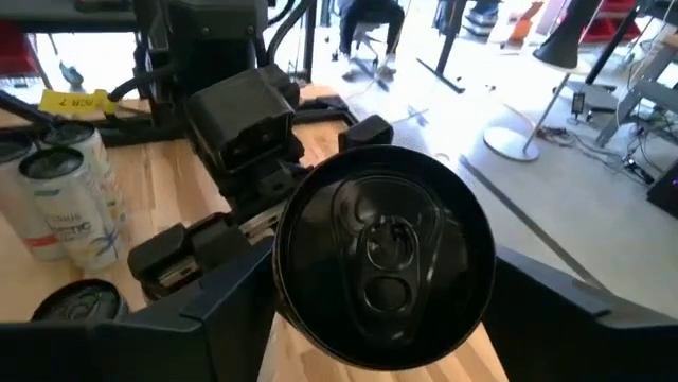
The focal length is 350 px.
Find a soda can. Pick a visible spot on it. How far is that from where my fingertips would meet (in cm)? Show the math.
Where the fingertips would meet: at (379, 249), depth ≈ 10.9 cm
Soda can: at (65, 189), depth ≈ 34.9 cm
Forward = object depth - fingertip depth = 34.9 - 10.9 = 24.0 cm
Right of the fingertips ≈ -29.9 cm
Down from the fingertips ≈ -2.0 cm
Distance = √(forward² + right² + down²) = √(24.0² + (-29.9)² + (-2.0)²) = 38.4 cm
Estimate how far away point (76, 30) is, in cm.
90.4
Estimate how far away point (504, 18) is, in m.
4.137
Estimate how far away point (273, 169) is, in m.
0.221
